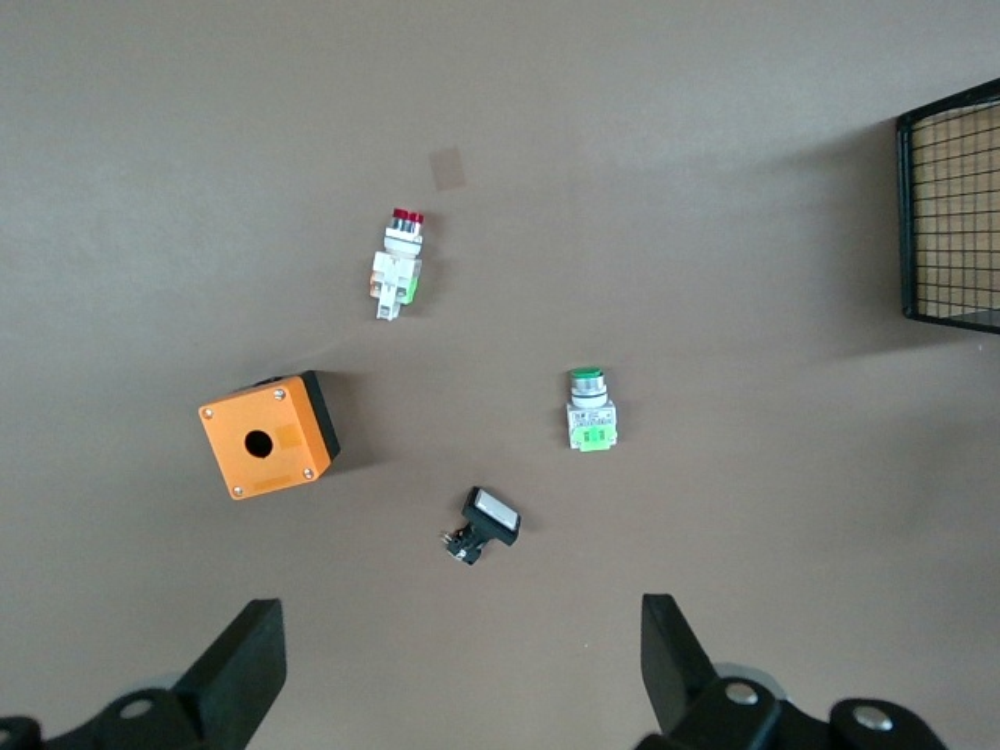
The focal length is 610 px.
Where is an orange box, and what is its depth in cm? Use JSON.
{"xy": [272, 436], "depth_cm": 44.2}
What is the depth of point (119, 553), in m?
0.540
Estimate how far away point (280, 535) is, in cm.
53.4
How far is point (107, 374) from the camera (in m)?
0.504
